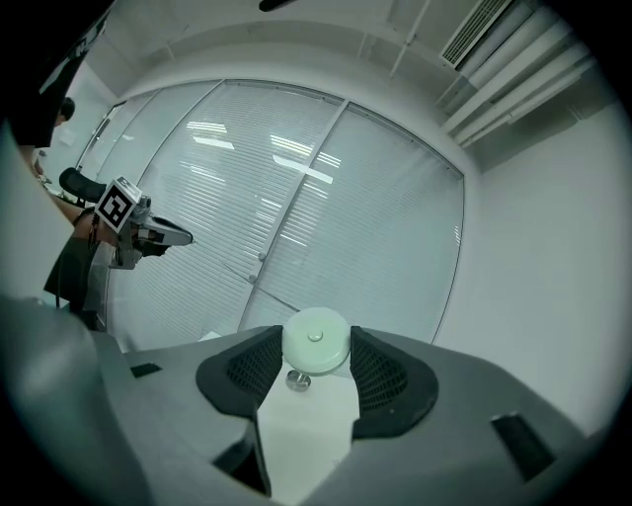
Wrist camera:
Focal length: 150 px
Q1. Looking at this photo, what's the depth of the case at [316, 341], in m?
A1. 0.100 m.

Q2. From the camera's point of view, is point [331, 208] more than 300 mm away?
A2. Yep.

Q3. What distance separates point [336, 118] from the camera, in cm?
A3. 74.2 cm.

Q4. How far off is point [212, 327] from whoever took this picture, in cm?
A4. 59.7 cm.

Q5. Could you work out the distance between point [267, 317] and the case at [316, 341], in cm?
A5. 63.5 cm.

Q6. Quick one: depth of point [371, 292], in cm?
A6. 69.9 cm.

